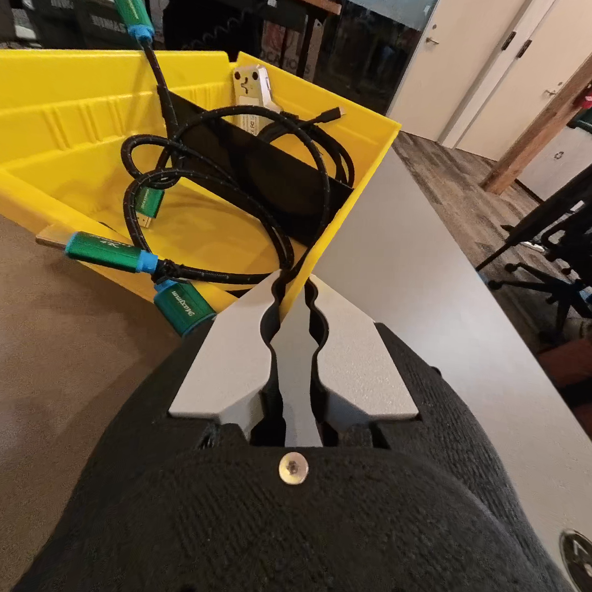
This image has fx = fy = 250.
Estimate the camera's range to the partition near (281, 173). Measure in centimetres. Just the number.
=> 21
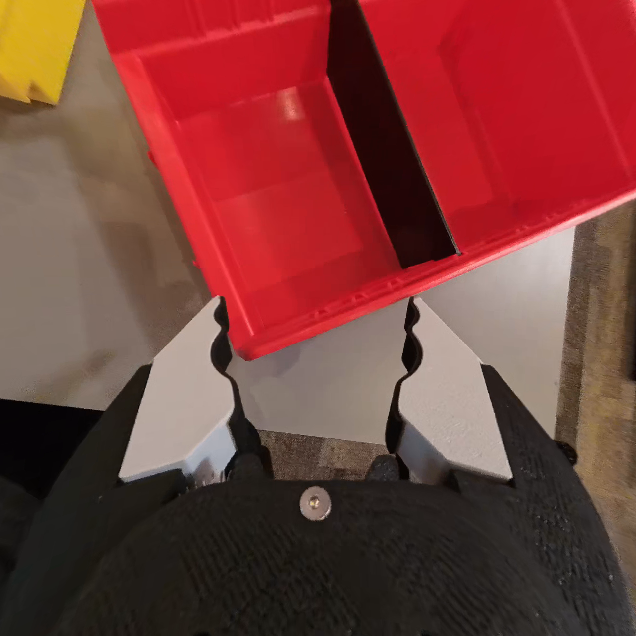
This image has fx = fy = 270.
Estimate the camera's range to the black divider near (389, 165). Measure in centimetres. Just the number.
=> 19
